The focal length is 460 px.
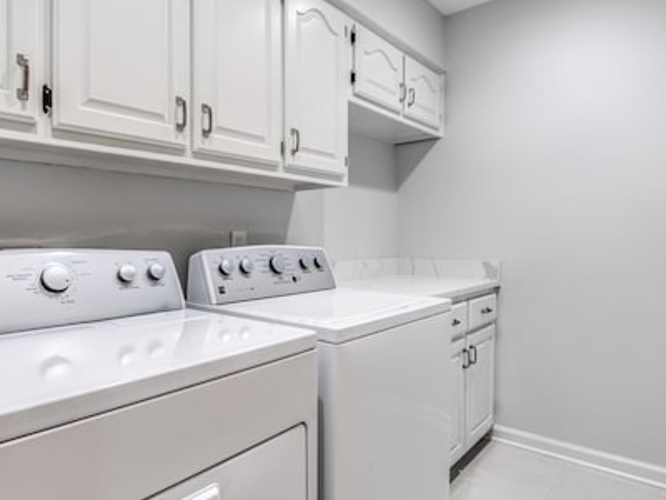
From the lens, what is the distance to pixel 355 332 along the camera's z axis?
1196mm

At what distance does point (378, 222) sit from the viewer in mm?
2857

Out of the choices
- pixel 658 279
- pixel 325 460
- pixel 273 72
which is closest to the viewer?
pixel 325 460

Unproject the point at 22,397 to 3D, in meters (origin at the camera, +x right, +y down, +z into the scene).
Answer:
(-0.43, 0.20, 0.62)

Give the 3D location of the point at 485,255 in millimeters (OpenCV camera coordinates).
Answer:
(874, 32, 2713)

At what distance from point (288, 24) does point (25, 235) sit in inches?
44.9

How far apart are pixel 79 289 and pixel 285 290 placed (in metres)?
0.76

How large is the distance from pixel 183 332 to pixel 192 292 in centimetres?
51

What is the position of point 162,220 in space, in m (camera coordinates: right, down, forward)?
(-0.61, -0.10, 1.60)

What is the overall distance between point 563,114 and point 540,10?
58 cm

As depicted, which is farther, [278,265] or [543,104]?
[543,104]

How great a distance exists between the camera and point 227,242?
6.00ft

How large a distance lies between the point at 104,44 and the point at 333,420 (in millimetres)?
1117

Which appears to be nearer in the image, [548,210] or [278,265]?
[278,265]

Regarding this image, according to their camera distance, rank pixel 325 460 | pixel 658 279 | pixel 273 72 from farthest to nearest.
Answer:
pixel 658 279 > pixel 273 72 > pixel 325 460

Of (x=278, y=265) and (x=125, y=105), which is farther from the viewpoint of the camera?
(x=278, y=265)

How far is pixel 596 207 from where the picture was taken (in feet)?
7.80

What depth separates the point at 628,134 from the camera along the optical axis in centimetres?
229

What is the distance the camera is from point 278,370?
38.4 inches

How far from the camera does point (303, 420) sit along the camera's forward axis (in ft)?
3.45

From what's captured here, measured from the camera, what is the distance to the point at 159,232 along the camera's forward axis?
1593 millimetres

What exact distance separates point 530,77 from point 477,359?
1542 mm

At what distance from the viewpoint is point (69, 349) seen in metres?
0.89
